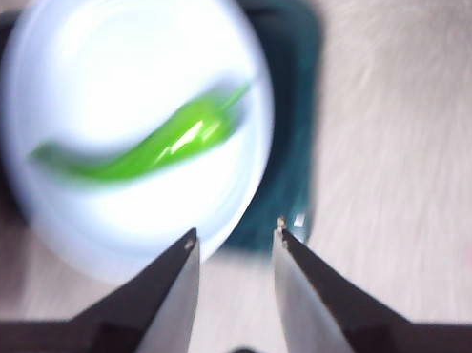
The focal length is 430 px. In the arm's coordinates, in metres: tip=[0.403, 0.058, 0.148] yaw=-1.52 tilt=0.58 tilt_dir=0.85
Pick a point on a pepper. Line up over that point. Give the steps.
Pepper: at (205, 122)
Going straight down, the gripper lands at: (336, 214)
Offset right in the picture ≈ -0.061 m
Offset up in the picture ≈ 0.050 m
Picture right, in the arm's axes = (cos(yaw), sin(yaw)) = (cos(-1.52), sin(-1.52)) = (0.051, -0.999)
Picture up, in the arm's axes = (-sin(yaw), cos(yaw)) = (0.999, 0.051)
Move = offset right × picture right + offset up × picture up = -0.061 × (0.051, -0.999) + 0.050 × (0.999, 0.051) = (0.047, 0.063) m
Target = tip + move = (0.403, 0.058) + (0.047, 0.063) = (0.450, 0.121) m
Distance to move = √(0.047² + 0.063²) = 0.079 m
Lined up before the move (within 0.02 m)? 0.079 ≥ 0.02, so no
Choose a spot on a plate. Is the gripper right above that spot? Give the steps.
Plate: at (131, 33)
Going straight down, the gripper lands at: (336, 214)
Offset right in the picture ≈ -0.127 m
Offset up in the picture ≈ 0.111 m
Picture right, in the arm's axes = (cos(yaw), sin(yaw)) = (cos(-1.52), sin(-1.52)) = (0.051, -0.999)
Picture up, in the arm's axes = (-sin(yaw), cos(yaw)) = (0.999, 0.051)
Move = offset right × picture right + offset up × picture up = -0.127 × (0.051, -0.999) + 0.111 × (0.999, 0.051) = (0.104, 0.133) m
Target = tip + move = (0.403, 0.058) + (0.104, 0.133) = (0.507, 0.191) m
Distance to move = √(0.104² + 0.133²) = 0.169 m
Lined up (within 0.02 m)? 0.169 ≥ 0.02, so no
